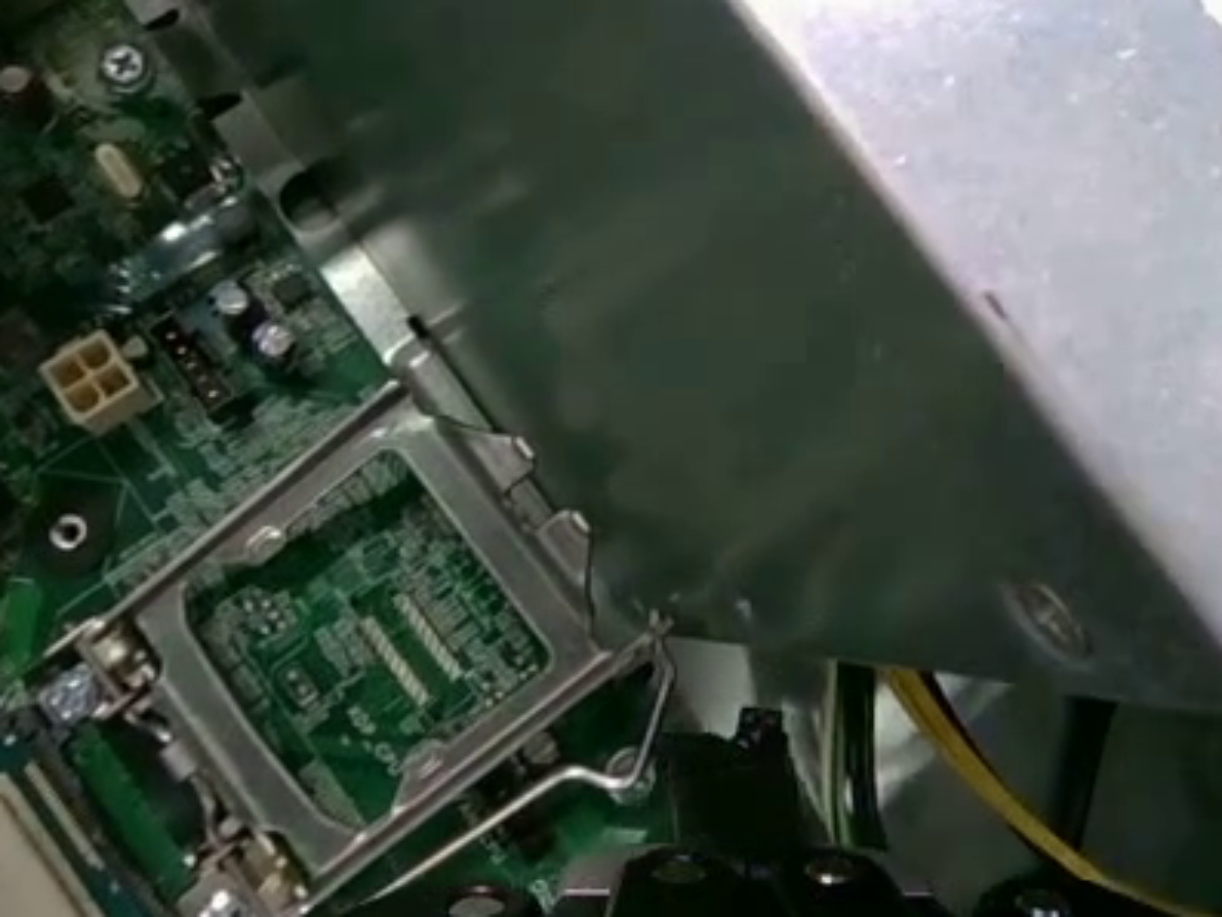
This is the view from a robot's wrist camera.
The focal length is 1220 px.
If the photo were flipped vertically, which side would the open socket located at x=361, y=644 be on, left or right?

left

To slip past the big grey power box located at x=971, y=136 without contact, should the gripper travel along the right or left part of the frame?

left

